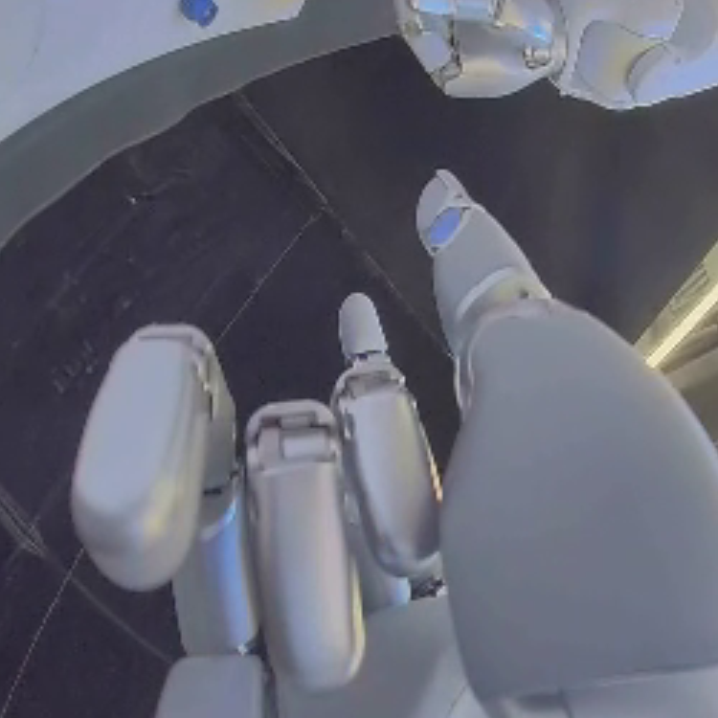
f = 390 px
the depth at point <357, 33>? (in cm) About 53.6 cm
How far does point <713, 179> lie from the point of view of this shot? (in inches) About 34.3 in
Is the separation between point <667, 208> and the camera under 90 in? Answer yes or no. Yes
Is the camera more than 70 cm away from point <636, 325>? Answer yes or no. Yes
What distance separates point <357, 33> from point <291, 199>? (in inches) About 13.7 in
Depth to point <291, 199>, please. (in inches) About 32.7 in
